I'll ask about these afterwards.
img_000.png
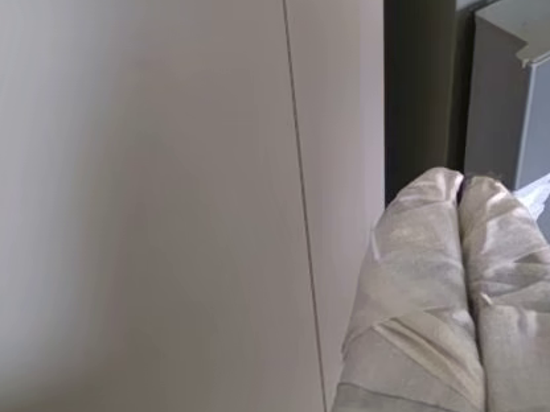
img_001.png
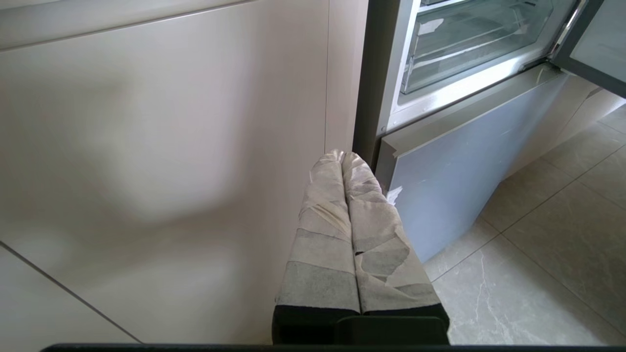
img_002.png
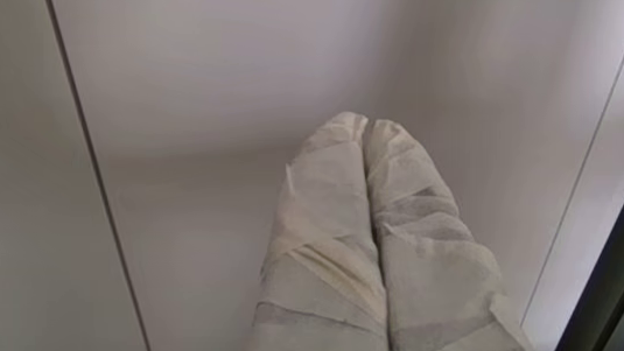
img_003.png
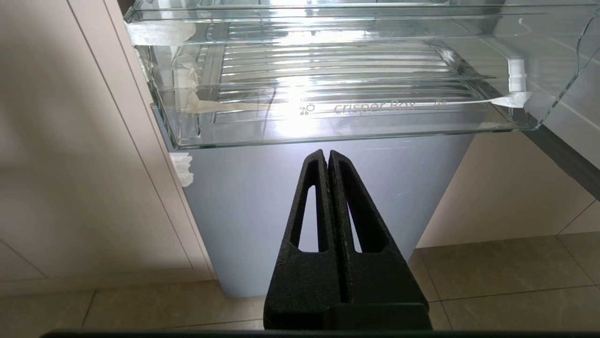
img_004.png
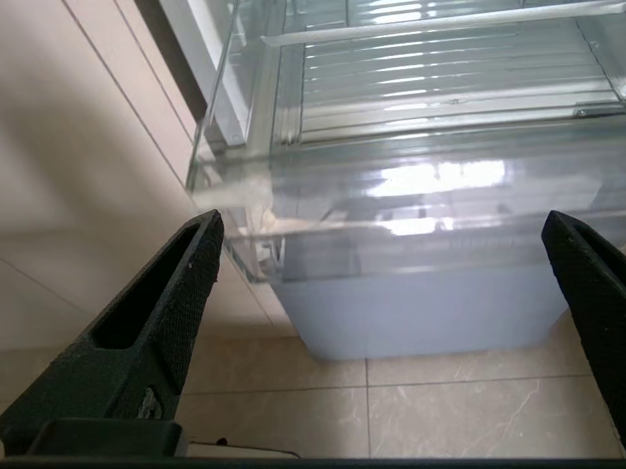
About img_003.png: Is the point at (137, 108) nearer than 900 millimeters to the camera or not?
yep
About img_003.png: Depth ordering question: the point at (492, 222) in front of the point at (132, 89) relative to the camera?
nope
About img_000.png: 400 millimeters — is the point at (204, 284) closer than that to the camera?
nope
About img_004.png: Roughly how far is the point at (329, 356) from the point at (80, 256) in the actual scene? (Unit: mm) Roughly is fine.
About 630 millimeters apart.
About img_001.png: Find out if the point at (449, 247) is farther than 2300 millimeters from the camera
nope
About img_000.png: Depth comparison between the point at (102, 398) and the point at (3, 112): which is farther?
The farther one is the point at (102, 398).
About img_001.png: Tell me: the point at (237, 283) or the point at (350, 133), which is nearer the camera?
the point at (350, 133)
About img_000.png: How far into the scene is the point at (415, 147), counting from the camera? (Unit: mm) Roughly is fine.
Maybe 606 millimeters.
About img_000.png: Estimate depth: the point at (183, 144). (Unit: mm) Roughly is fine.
Roughly 478 millimeters from the viewpoint.
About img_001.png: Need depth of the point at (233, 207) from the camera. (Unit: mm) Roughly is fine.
It's roughly 559 millimeters from the lens.
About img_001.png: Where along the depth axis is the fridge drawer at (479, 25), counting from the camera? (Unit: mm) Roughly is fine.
It's about 629 millimeters away.
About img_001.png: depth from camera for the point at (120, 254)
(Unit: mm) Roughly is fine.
The camera is 484 millimeters from the point at (120, 254).
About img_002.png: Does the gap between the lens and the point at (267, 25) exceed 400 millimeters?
yep
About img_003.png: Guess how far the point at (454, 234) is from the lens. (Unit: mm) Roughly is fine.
Maybe 1066 millimeters.
